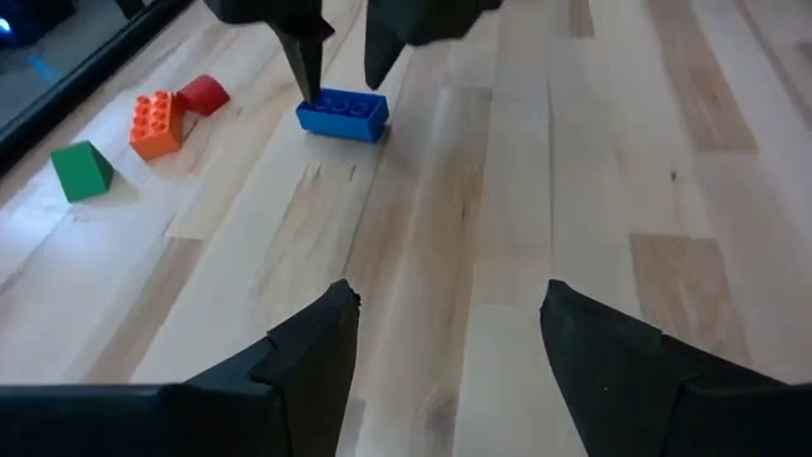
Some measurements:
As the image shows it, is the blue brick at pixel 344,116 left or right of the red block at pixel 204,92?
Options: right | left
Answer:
right
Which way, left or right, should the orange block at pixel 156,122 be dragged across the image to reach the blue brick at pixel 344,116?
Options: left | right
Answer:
right
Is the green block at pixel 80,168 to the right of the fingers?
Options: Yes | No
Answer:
No
